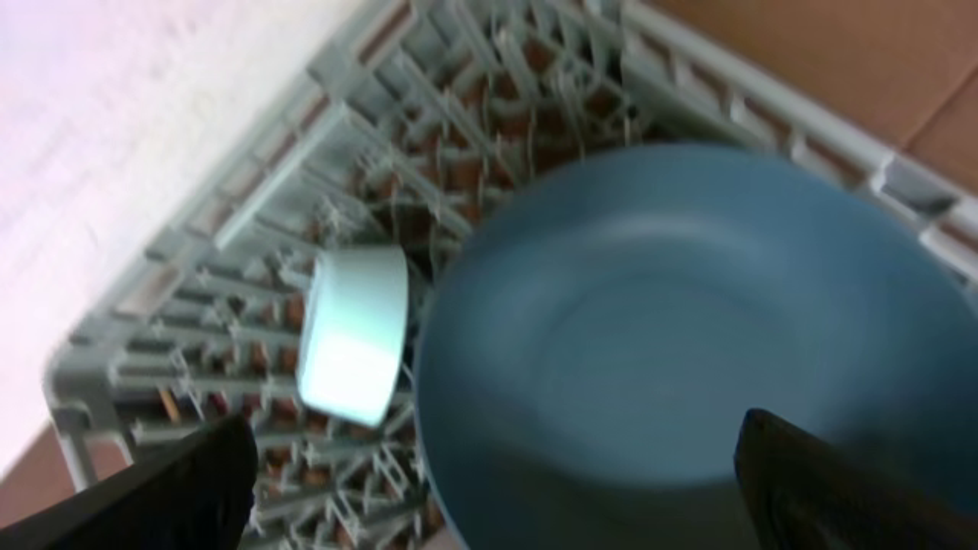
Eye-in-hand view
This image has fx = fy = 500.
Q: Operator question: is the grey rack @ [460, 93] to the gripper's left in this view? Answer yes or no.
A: yes
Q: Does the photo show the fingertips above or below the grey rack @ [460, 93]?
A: The fingertips appear below the grey rack @ [460, 93] in the photo.
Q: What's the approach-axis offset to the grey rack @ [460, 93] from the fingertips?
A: Roughly 365 mm ahead of the tips.
